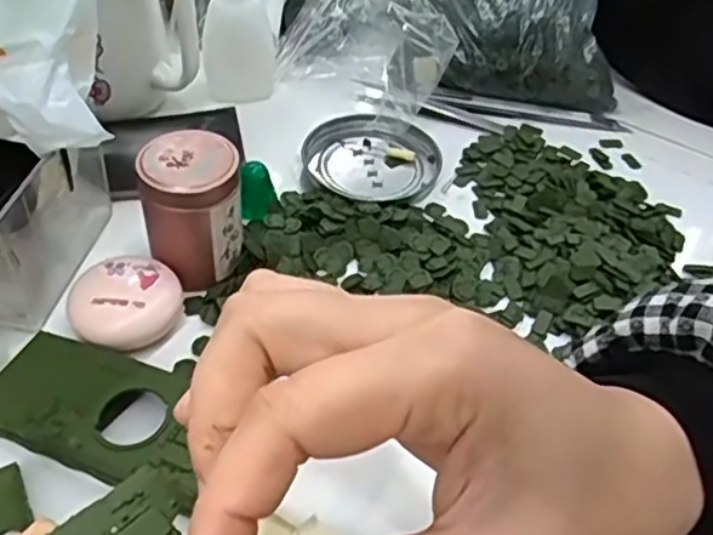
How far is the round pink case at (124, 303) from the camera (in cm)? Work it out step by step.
Opposite edges: (66, 303), (183, 303)
True size ~ 5.2 cm
Size in pixels = 183 - 66 = 117 px
Focal length ~ 750 px
Distance = focal length * true size / size in pixels = 750 * 5.2 / 117 = 33.3 cm
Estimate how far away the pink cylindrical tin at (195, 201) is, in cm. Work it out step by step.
Opposite edges: (186, 130), (192, 292)
True size ~ 7.6 cm
Size in pixels = sqrt((192 - 186)**2 + (292 - 130)**2) = 162 px
Distance = focal length * true size / size in pixels = 750 * 7.6 / 162 = 35.2 cm
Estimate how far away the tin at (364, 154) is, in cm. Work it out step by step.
Opposite edges: (300, 157), (442, 158)
True size ~ 8.3 cm
Size in pixels = sqrt((442 - 300)**2 + (158 - 157)**2) = 142 px
Distance = focal length * true size / size in pixels = 750 * 8.3 / 142 = 43.8 cm
